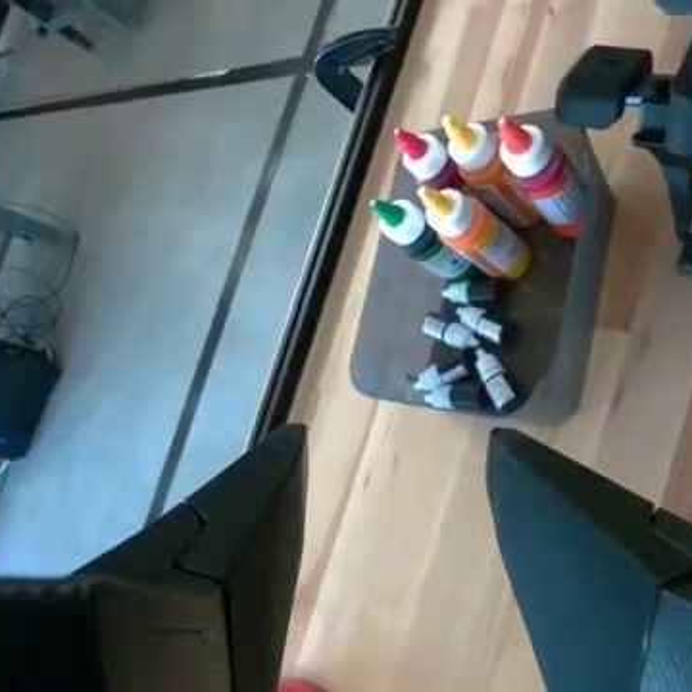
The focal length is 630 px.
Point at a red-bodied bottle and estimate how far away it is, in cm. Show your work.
Pixel: (537, 162)
Opposite edges: (523, 190), (565, 154)
Apparent span = √((565 - 523)² + (190 - 154)²) = 55 px
Physical span ≈ 3.2 cm
Distance = focal length · physical span / apparent span = 630 · 3.2 / 55 = 36.7 cm
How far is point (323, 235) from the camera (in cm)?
58.6
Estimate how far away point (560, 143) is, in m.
0.375
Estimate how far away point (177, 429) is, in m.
2.107
